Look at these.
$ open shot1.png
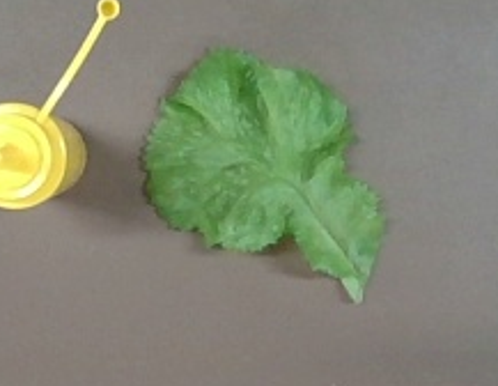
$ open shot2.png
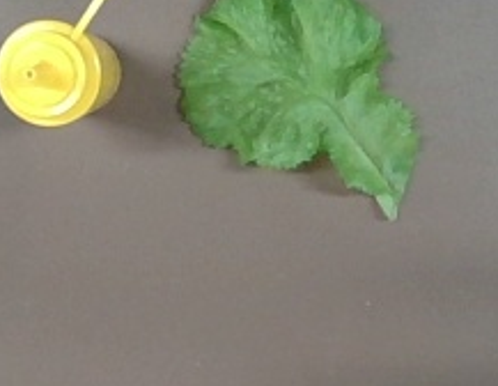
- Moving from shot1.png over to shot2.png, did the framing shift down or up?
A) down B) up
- A
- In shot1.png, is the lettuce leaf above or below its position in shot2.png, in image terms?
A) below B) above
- A
